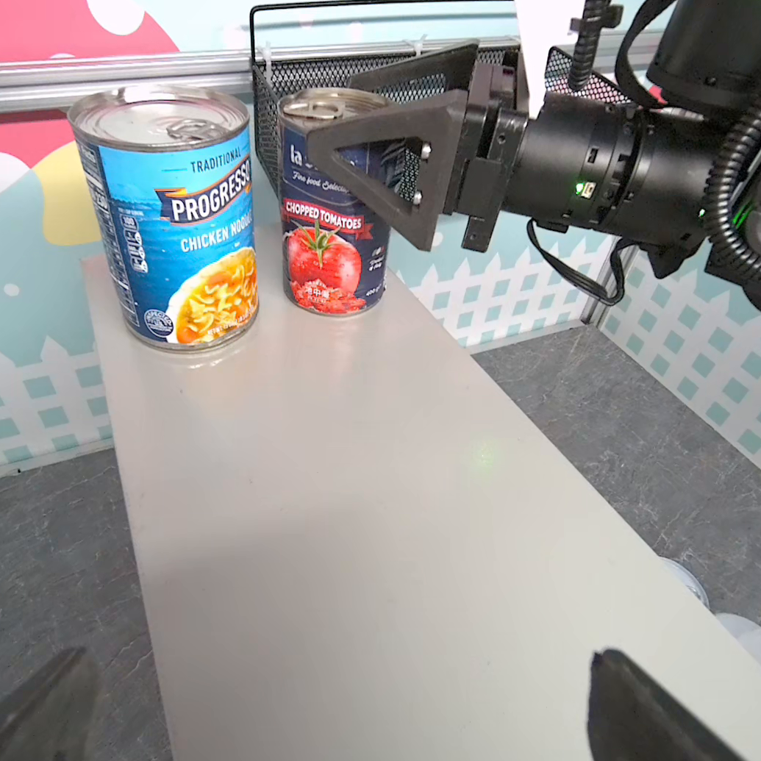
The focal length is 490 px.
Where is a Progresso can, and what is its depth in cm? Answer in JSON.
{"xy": [164, 140], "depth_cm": 22.2}
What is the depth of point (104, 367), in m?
0.282
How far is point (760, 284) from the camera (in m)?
0.221
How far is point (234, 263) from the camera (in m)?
0.273
